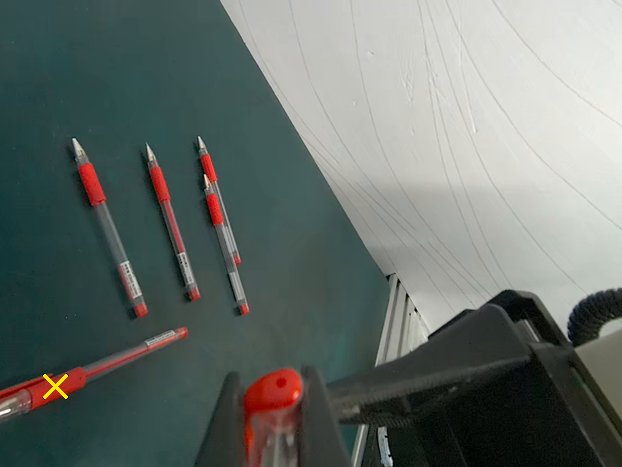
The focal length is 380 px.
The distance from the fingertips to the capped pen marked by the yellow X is 17.3 centimeters.
